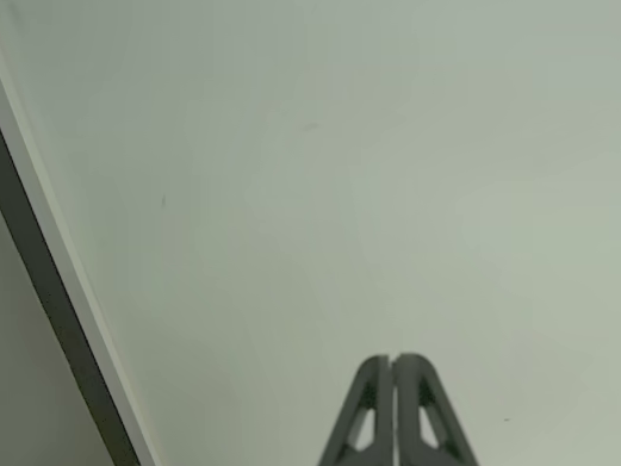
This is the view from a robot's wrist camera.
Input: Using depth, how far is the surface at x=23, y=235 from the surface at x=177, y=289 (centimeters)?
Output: That's roughly 18.7 centimeters.
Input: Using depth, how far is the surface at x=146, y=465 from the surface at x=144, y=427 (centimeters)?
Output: That's roughly 7.3 centimeters.
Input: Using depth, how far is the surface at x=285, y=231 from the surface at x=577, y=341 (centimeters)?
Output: That's roughly 38.4 centimeters.
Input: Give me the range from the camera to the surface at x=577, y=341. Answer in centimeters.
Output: It's about 68.3 centimeters away.
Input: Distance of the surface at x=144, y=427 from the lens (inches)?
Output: About 33.8 inches from the camera.
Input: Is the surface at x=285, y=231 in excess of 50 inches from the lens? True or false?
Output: false
